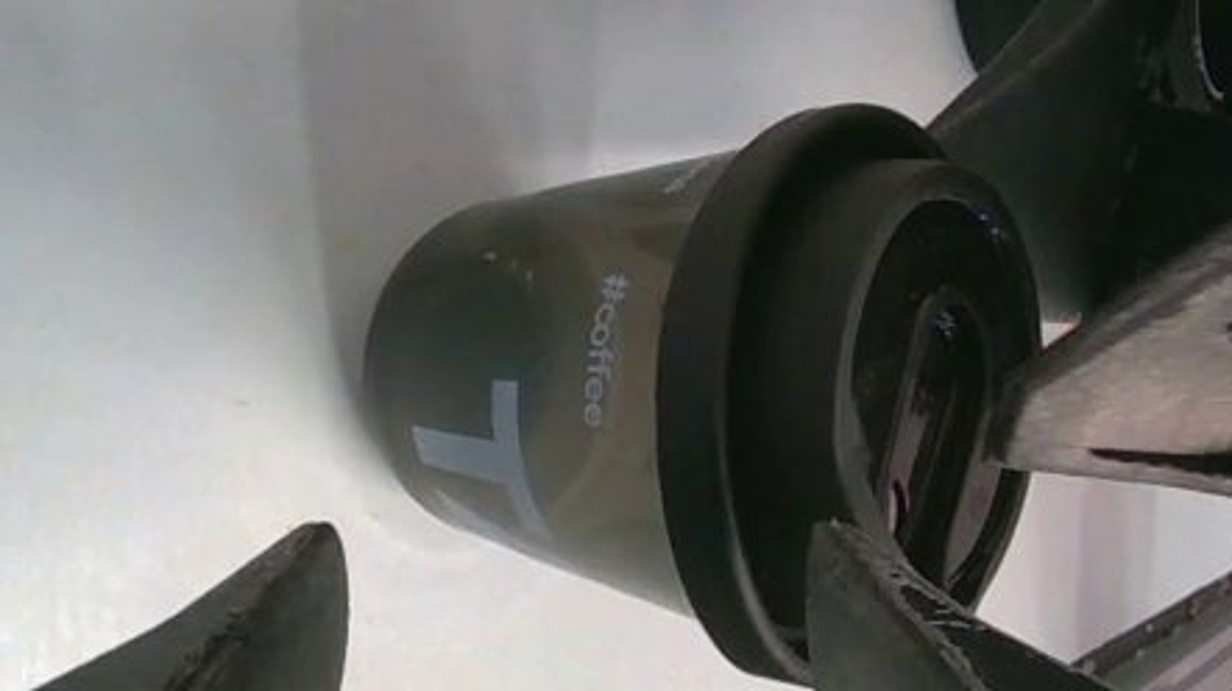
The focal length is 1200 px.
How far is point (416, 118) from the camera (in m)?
0.235
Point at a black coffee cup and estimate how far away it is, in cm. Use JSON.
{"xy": [698, 346], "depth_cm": 15.3}
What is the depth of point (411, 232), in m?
0.237
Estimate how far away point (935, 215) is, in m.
0.167
